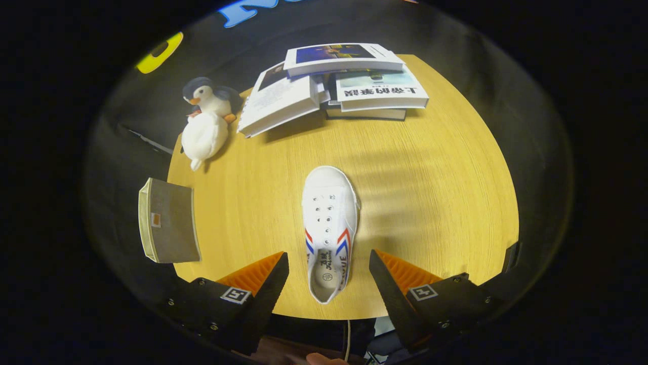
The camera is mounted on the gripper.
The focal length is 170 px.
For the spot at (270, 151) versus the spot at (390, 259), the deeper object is the spot at (270, 151).
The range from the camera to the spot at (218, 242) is 34.3 cm.
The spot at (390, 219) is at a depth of 26.7 cm.
